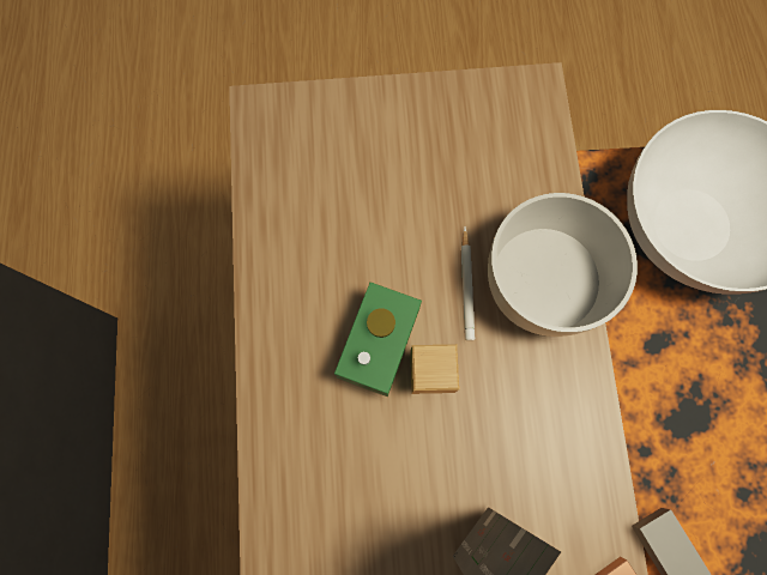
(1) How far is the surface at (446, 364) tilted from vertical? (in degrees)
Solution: 90 deg
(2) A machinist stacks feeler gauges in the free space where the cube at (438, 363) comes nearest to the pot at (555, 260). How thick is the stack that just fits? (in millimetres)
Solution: 46 mm
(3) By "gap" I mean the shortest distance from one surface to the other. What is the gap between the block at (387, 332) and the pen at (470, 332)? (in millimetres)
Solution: 36 mm
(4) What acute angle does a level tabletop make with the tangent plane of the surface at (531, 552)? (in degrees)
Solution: 90 deg
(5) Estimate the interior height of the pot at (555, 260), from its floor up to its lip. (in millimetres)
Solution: 54 mm
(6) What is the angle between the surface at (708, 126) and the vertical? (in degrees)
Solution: 15 deg
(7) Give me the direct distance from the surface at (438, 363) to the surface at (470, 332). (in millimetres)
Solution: 48 mm
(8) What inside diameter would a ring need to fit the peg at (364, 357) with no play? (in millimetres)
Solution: 9 mm
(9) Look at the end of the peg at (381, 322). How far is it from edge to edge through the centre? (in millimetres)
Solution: 22 mm
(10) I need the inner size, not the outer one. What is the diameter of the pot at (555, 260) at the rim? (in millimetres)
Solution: 102 mm
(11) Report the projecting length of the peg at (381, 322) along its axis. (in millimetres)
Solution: 6 mm
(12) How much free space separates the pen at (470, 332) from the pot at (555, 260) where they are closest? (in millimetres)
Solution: 14 mm
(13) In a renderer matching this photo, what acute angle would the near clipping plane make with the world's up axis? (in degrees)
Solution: 76 deg
